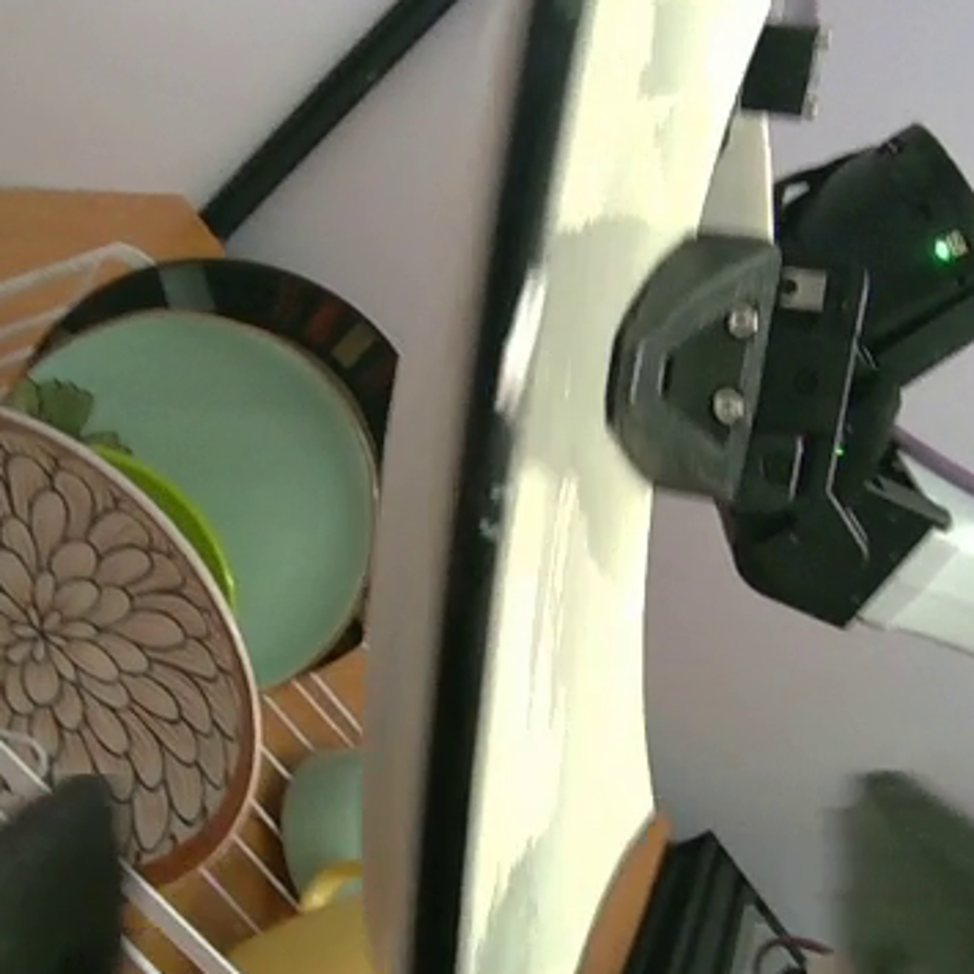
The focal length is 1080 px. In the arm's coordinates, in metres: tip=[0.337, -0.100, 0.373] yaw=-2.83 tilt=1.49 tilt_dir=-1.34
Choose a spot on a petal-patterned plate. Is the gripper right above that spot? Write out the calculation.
Petal-patterned plate: at (20, 610)
Going straight down, the gripper lands: below the image
Error right in the image ≈ 0.003 m
Error up in the image ≈ 0.249 m
Image right, in the arm's axes = (cos(yaw), sin(yaw)) = (cos(-2.83), sin(-2.83)) = (-0.952, -0.307)
Image up, in the arm's axes = (-sin(yaw), cos(yaw)) = (0.307, -0.952)
Move = error right * image right + error up * image up = 0.003 * (-0.952, -0.307) + 0.249 * (0.307, -0.952) = (0.074, -0.238) m
Target = tip + move = (0.337, -0.100) + (0.074, -0.238) = (0.411, -0.338) m
Distance to move = sqrt(0.074^2 + (-0.238)^2) = 0.249 m
Lined up (within 0.02 m)? 0.249 >= 0.02, so no
